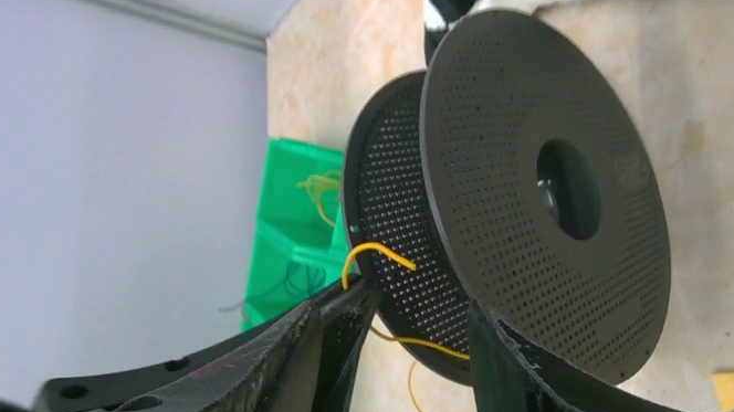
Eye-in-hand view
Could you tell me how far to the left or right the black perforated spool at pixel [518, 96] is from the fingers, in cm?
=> right by 6.0 cm
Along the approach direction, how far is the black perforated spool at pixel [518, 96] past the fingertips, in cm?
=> 12.7 cm
